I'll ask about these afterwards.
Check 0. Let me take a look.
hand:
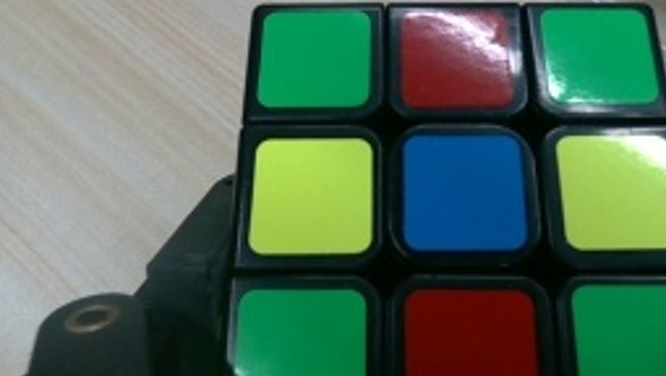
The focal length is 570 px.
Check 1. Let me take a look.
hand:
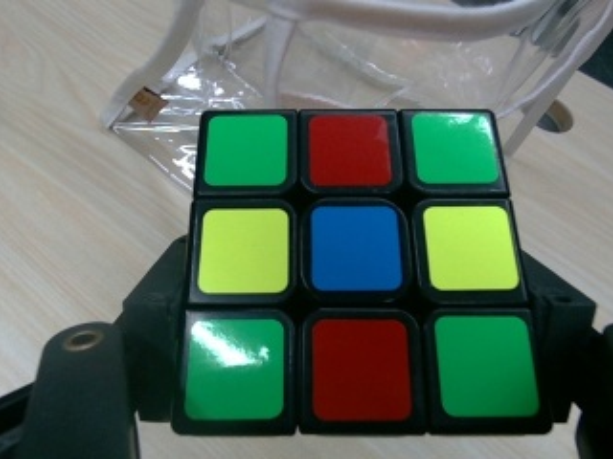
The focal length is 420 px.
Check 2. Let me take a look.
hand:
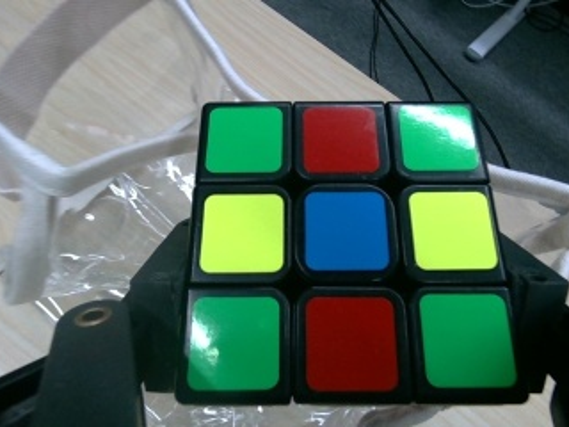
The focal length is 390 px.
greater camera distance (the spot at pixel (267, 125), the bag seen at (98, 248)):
the bag seen at (98, 248)
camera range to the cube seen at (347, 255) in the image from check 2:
3 inches
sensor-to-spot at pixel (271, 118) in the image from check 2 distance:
3 inches
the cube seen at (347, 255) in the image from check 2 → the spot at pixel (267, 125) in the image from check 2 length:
1 inch
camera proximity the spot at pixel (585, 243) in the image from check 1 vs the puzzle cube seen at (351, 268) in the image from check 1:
the puzzle cube seen at (351, 268) in the image from check 1
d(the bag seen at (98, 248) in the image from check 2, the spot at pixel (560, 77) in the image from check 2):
71 inches
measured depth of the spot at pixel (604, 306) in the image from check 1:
11 inches
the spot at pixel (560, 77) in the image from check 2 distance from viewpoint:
58 inches
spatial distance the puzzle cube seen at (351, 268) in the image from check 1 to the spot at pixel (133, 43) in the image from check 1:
14 inches
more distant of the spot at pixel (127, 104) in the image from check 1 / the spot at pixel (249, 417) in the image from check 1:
the spot at pixel (127, 104) in the image from check 1
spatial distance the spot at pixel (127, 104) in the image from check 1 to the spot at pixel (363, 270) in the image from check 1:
11 inches
